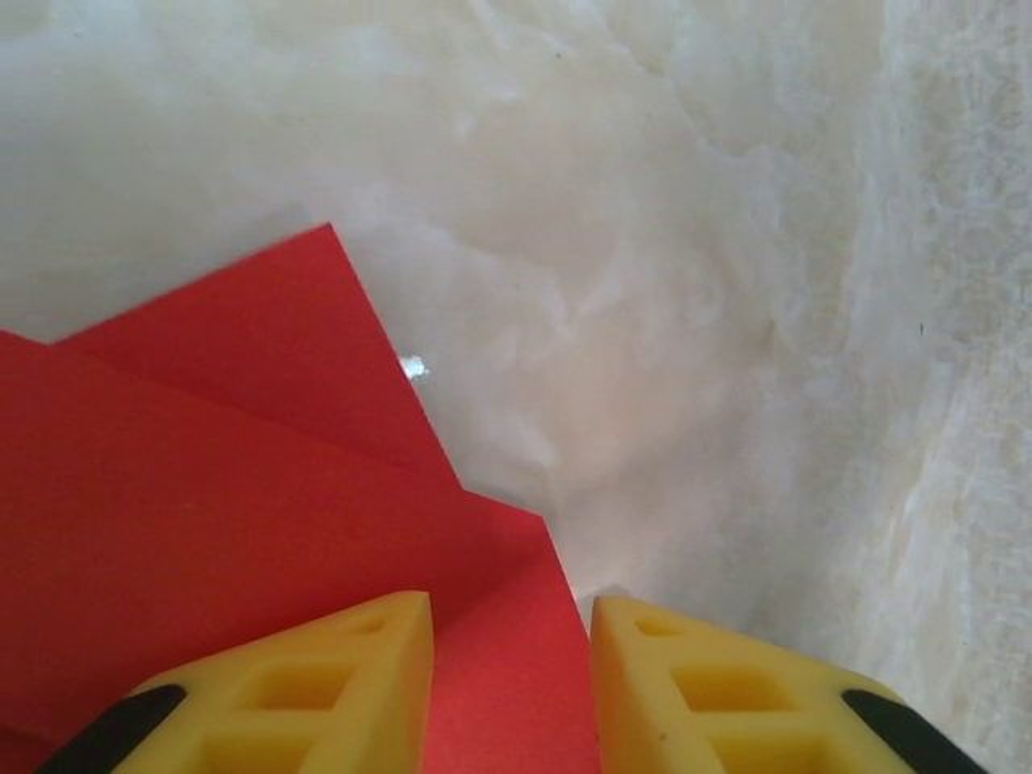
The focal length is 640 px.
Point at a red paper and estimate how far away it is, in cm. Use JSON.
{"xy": [278, 337], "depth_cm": 8.4}
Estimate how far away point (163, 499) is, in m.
0.08
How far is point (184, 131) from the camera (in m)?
0.08
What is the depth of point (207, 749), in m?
0.06
